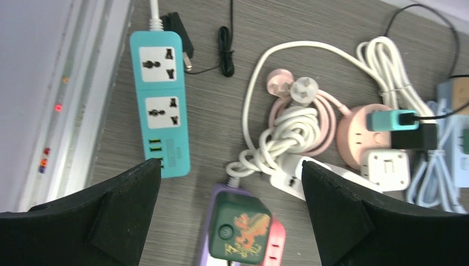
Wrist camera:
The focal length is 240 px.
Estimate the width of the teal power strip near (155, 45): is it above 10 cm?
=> No
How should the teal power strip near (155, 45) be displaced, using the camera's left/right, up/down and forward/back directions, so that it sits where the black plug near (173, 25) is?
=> Right: 0.5 cm, up: 4.1 cm, forward: 4.7 cm
